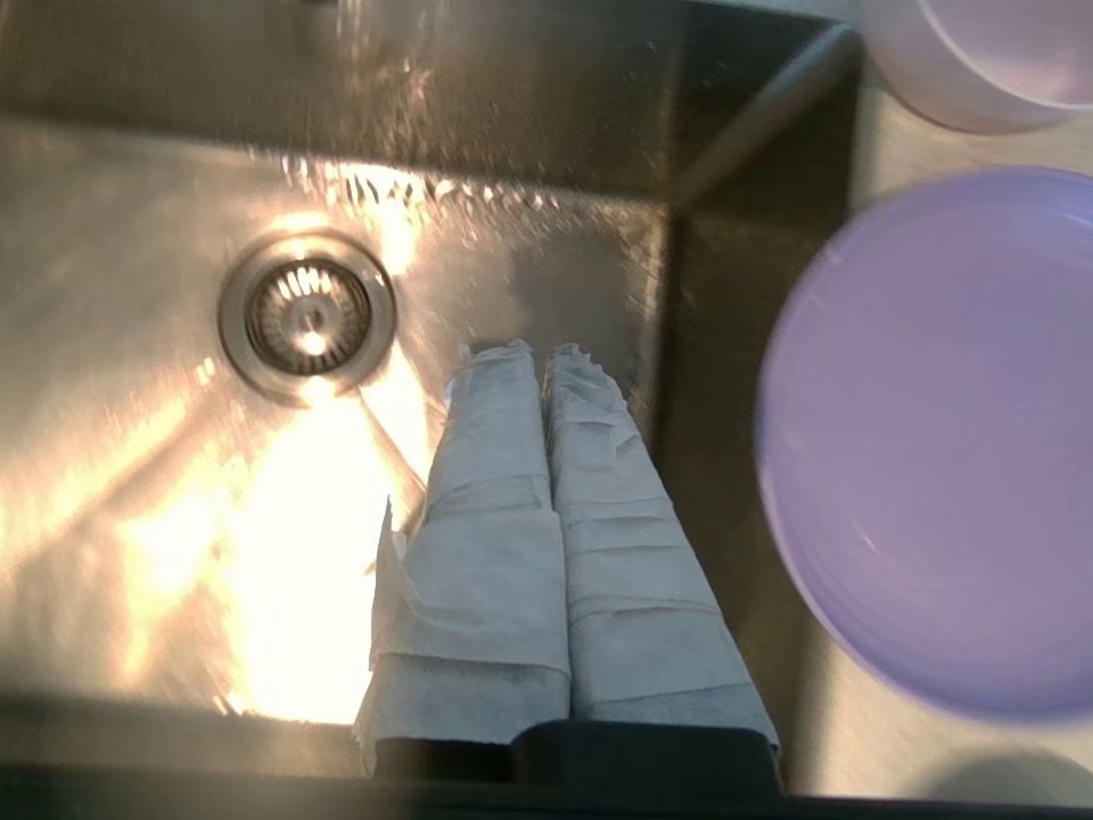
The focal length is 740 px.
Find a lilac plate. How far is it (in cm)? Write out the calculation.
Pixel: (985, 444)
Edge pixels: (972, 172), (972, 715)
Apparent size = 715 - 172 = 543 px
Physical size ~ 20.2 cm
Distance from the camera = focal length * physical size / apparent size = 740 * 20.2 / 543 = 27.5 cm
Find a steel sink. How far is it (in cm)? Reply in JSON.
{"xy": [75, 478], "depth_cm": 48.2}
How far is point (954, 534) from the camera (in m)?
0.279
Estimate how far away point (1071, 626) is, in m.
0.273
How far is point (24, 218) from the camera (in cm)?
49.2
